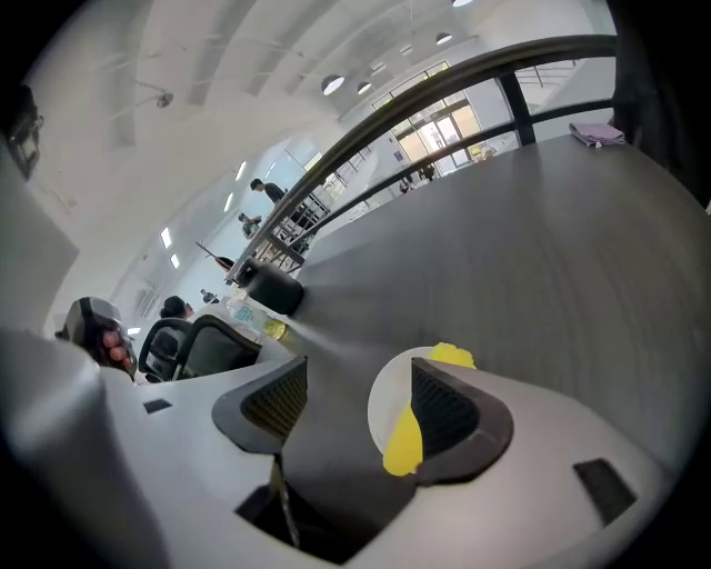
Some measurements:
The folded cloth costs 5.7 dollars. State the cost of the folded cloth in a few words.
5.7 dollars
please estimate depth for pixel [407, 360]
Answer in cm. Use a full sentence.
The z-distance from the camera to pixel [407, 360] is 21.3 cm.
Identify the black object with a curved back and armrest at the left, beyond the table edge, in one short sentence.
It is an office chair.
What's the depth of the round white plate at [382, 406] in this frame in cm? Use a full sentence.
By my estimate, the round white plate at [382, 406] is 19.6 cm from the camera.
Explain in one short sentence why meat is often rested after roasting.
Resting helps the meat keep its juices when it is cut.
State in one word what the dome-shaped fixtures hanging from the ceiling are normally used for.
Lighting
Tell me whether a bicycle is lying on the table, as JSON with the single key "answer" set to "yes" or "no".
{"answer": "no"}
